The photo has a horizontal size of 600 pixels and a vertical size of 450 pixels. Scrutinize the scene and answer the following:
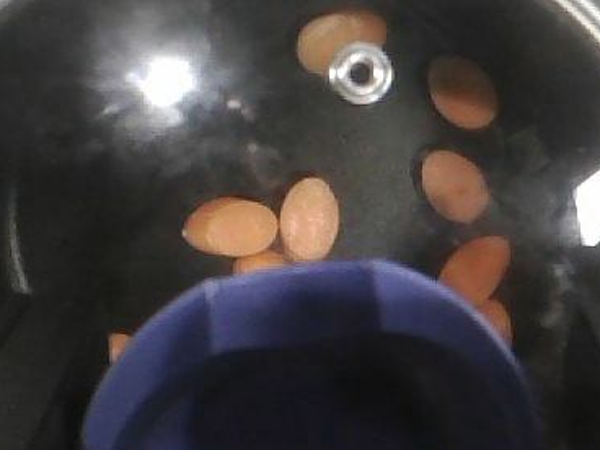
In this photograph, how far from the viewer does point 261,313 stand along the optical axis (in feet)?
0.307

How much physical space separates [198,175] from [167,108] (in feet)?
0.065

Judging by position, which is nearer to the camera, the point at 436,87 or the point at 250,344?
the point at 250,344

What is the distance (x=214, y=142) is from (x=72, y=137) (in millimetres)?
37

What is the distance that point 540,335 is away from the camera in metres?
0.226

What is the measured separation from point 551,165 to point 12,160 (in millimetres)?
137

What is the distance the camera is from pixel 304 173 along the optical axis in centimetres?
21.8

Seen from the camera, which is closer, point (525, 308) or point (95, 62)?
point (95, 62)

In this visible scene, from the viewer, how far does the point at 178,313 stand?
0.092 m

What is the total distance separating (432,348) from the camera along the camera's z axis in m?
0.094

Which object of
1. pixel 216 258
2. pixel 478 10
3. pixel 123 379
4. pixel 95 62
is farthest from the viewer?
pixel 216 258

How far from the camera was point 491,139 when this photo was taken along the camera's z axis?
0.711ft

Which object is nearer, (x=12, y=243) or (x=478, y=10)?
(x=478, y=10)

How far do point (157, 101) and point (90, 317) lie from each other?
4.72 inches

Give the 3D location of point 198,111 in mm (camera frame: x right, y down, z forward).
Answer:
(-27, -30, 212)

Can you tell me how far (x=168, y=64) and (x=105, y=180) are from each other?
0.036 metres

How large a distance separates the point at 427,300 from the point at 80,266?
15.1 cm

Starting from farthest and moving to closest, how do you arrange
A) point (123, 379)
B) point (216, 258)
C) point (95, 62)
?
point (216, 258) > point (95, 62) > point (123, 379)

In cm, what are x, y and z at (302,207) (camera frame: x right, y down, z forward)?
(0.1, -0.5, 21.8)

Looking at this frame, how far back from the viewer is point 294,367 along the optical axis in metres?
0.100

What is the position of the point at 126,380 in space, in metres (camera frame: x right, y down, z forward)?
(-0.019, 0.017, 0.093)

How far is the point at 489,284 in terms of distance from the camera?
228mm

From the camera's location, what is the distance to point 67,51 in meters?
0.180
